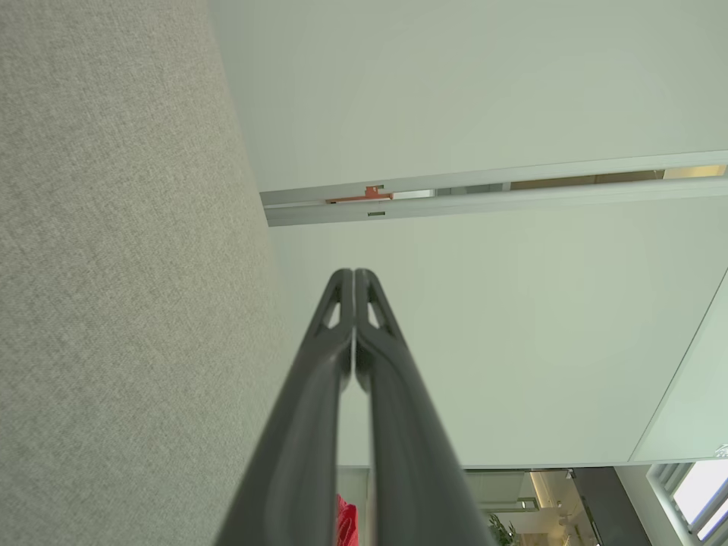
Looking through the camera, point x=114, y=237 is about 183 mm away.
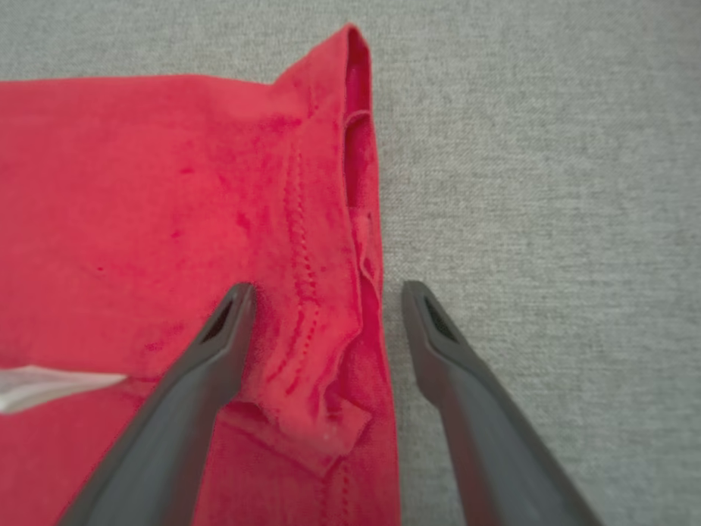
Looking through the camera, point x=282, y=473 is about 88 mm away.
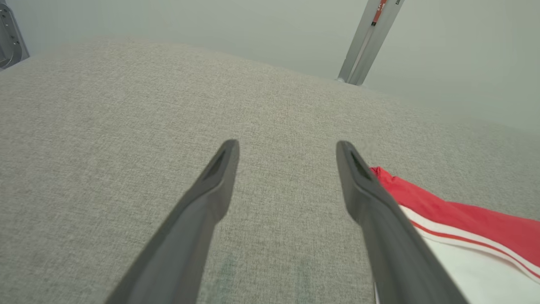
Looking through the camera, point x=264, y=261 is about 165 mm away.
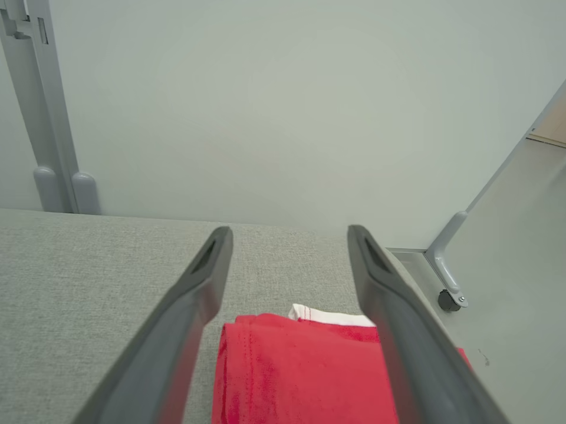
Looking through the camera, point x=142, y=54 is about 444 mm away.
